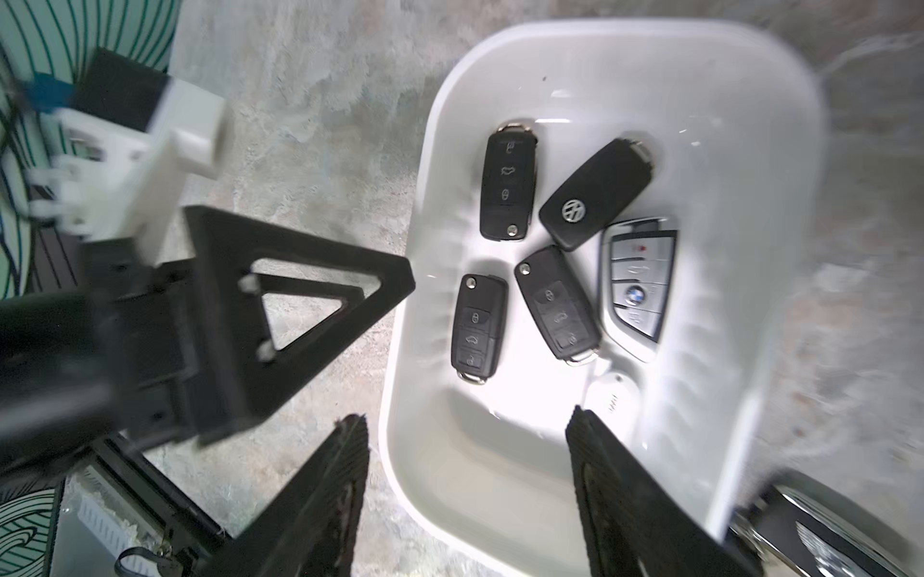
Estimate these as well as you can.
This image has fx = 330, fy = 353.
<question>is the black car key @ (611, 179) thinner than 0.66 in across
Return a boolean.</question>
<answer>False</answer>
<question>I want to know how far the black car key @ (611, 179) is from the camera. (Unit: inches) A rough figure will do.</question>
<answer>7 in</answer>
